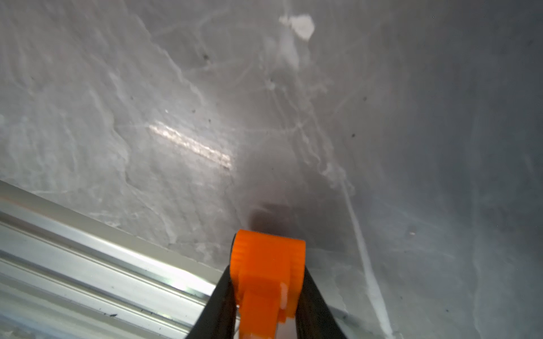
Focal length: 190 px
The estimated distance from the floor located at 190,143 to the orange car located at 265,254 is 2.2 inches.
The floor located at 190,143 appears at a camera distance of 3.5 inches.
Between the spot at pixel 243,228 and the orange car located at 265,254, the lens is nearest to the orange car located at 265,254.
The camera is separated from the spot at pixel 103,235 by 4.3 inches.
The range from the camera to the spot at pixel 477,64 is 2.8 inches.
